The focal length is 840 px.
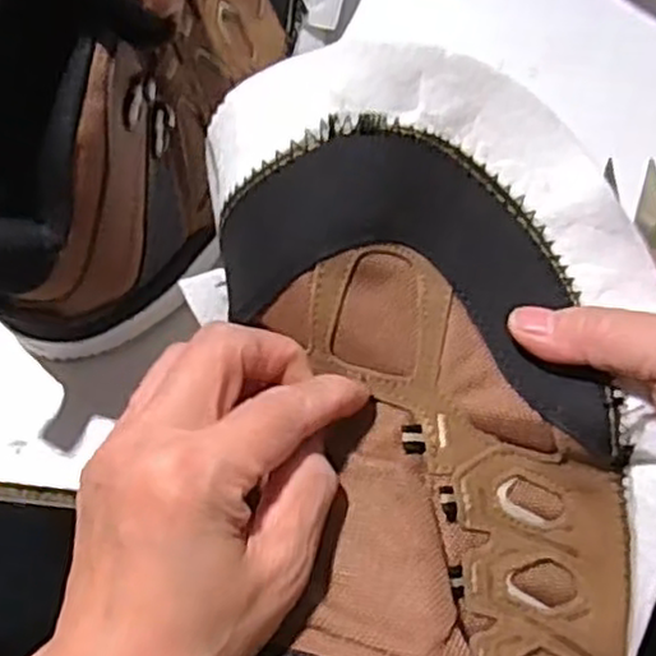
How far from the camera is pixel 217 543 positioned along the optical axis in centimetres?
21.9

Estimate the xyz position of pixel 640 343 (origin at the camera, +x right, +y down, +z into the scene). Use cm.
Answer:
(9.3, 0.5, 25.6)

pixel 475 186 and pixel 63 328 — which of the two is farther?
pixel 63 328

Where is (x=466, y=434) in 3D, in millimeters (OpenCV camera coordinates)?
(46, 35, 279)

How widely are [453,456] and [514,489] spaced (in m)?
0.03

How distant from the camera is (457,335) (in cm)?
28.7

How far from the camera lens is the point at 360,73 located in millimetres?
269

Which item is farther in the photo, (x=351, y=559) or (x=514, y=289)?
(x=514, y=289)

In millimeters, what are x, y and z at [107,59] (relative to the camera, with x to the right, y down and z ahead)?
(-73, -88, 286)

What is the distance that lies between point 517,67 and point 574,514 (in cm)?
25.1

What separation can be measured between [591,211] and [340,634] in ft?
0.51

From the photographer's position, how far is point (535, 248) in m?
0.29

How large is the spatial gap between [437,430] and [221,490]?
87mm

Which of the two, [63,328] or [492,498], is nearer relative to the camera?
[492,498]

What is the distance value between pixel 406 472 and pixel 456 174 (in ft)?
0.32

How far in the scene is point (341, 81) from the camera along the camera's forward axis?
10.56 inches

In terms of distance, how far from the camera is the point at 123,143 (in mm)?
298

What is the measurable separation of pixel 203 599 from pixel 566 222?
165 millimetres

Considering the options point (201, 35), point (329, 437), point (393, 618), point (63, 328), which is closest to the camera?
point (393, 618)

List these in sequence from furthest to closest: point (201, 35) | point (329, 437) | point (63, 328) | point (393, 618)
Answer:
point (201, 35)
point (63, 328)
point (329, 437)
point (393, 618)

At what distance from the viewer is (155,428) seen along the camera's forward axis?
0.23 metres

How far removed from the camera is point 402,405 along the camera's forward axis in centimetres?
28.1

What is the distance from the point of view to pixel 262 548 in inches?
9.04
